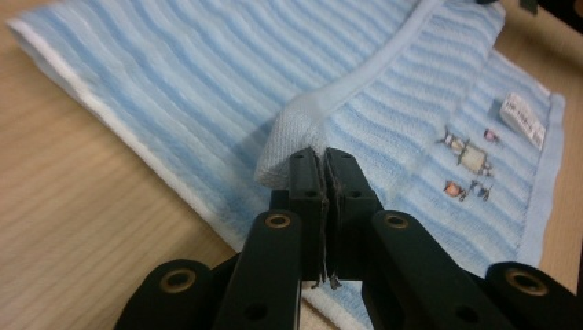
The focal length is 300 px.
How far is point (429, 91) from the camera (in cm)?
20.8
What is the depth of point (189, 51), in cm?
16.6
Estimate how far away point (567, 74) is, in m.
0.276
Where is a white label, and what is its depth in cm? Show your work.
Pixel: (524, 118)
Edges: (504, 101), (543, 140)
Apparent size = sqrt((543 - 504)**2 + (140 - 101)**2) = 55 px
True size ~ 4.0 cm
Depth = focal length * true size / apparent size = 300 * 4.0 / 55 = 21.8 cm
